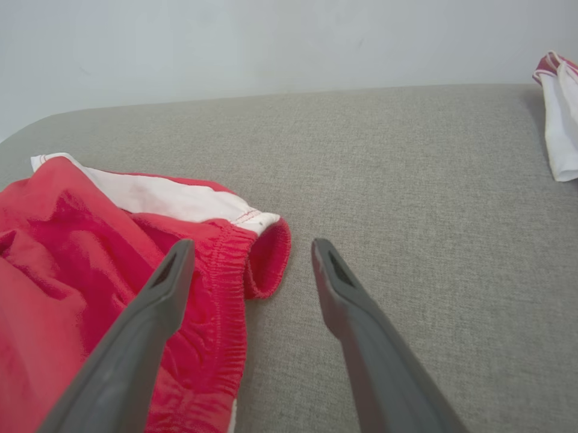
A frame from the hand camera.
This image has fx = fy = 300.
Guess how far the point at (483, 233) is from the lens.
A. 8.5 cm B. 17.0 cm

B. 17.0 cm

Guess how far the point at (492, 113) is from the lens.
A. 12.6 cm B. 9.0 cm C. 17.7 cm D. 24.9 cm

D. 24.9 cm

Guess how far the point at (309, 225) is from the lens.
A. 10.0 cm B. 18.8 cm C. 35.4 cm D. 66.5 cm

B. 18.8 cm

